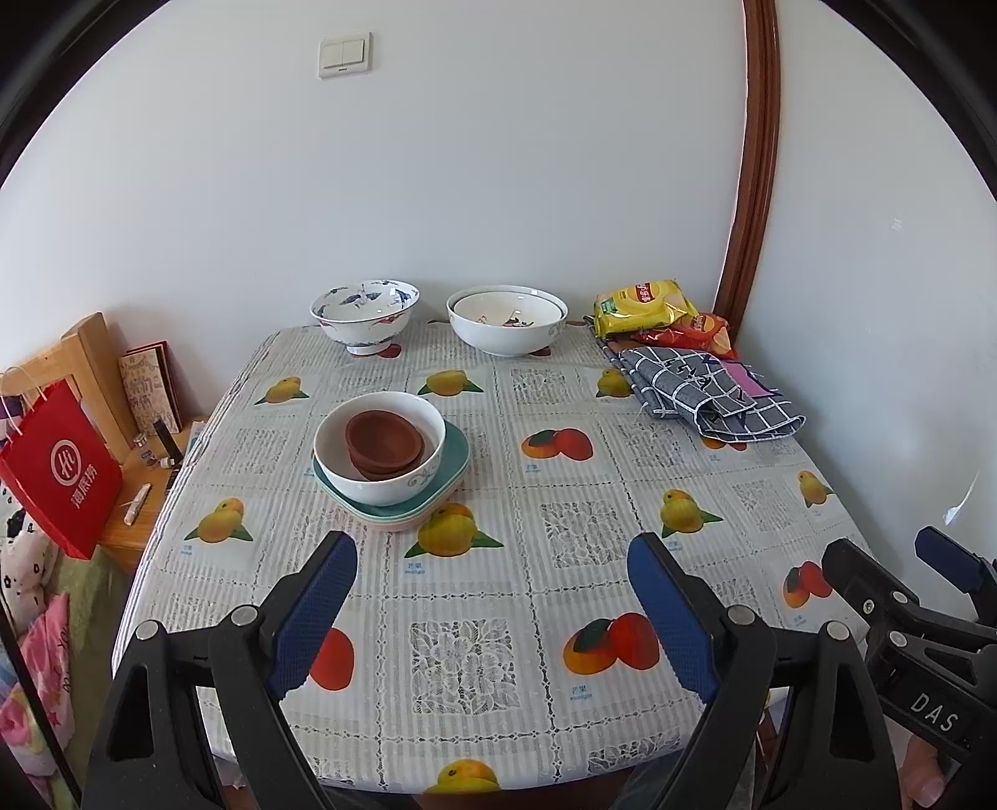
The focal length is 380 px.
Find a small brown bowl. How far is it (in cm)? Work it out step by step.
Pixel: (386, 442)
Endpoints: (346, 443), (424, 443)
Apparent size = 424 − 346 = 78 px
True size ≈ 7.2 cm
Depth = focal length × true size / apparent size = 380 × 7.2 / 78 = 35.1 cm
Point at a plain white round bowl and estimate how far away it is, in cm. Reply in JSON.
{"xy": [330, 448], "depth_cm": 33.1}
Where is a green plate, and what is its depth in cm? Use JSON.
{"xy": [455, 442], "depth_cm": 37.9}
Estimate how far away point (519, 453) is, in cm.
43.2
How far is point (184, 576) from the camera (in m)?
0.268
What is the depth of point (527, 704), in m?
0.229
